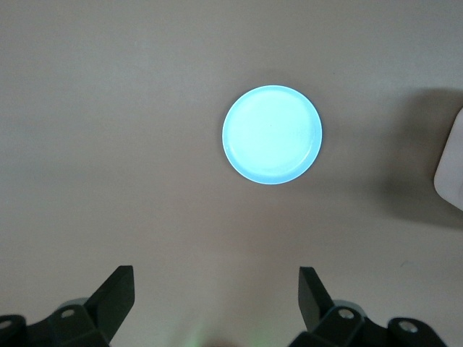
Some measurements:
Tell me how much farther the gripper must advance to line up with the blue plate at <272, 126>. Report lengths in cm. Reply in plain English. The forward offset of the blue plate at <272, 126> from the gripper's fingertips along the approach axis is 38.0cm.
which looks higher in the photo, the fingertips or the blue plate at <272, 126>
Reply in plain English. The blue plate at <272, 126> is higher in the photo.
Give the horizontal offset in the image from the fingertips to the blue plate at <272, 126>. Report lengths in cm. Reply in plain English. Lining my fingers up with the blue plate at <272, 126> takes a sideways move of 8.3cm to the right.
